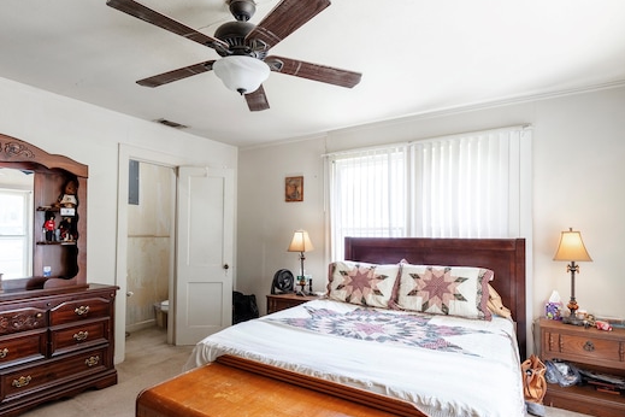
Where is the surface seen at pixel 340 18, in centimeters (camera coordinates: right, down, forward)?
(15, -106, 200)

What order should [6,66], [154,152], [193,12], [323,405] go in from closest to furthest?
[323,405]
[193,12]
[6,66]
[154,152]

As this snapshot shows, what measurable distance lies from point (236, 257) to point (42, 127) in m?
2.74

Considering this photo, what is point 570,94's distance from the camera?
310 centimetres

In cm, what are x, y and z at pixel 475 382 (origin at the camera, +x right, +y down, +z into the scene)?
(68, 73, 146)

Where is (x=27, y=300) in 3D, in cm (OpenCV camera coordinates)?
(-205, 66, 231)

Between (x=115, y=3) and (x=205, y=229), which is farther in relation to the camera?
(x=205, y=229)

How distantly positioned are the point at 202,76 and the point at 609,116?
10.6 feet

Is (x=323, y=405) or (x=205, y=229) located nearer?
(x=323, y=405)

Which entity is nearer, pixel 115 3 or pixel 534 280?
pixel 115 3

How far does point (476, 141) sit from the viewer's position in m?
3.38

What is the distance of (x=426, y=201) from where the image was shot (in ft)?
11.6

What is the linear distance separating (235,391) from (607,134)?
3.38m

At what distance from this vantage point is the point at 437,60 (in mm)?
2534

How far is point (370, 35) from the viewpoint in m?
2.18

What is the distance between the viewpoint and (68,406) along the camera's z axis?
2412mm

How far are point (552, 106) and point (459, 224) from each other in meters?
1.24

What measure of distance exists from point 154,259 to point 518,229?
14.7 ft

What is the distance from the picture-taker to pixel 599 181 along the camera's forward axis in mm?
2956

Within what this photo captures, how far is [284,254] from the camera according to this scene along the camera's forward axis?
4.46 m

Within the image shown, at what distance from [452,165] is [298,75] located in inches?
80.8

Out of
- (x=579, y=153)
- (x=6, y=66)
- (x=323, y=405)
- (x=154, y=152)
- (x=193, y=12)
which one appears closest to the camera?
(x=323, y=405)

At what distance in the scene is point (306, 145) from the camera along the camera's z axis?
4423 millimetres
